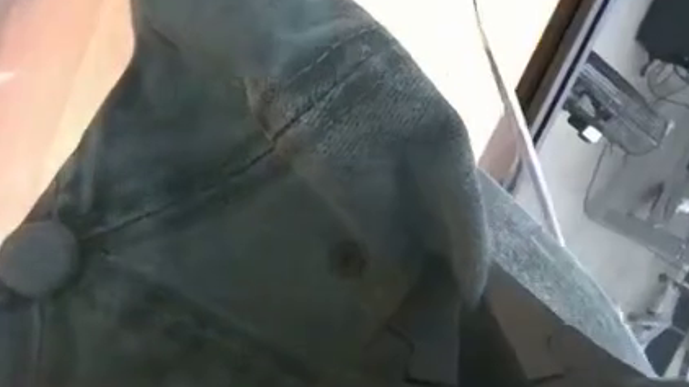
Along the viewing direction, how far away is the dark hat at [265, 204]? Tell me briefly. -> Maybe 4.6 in.
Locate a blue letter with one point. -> This image doesn't seem to have a blue letter in it.
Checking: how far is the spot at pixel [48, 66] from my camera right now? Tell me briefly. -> Close to 5.8 in.
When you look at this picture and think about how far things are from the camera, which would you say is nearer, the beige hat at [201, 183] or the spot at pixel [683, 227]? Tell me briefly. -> There isn't a beige hat in this view.
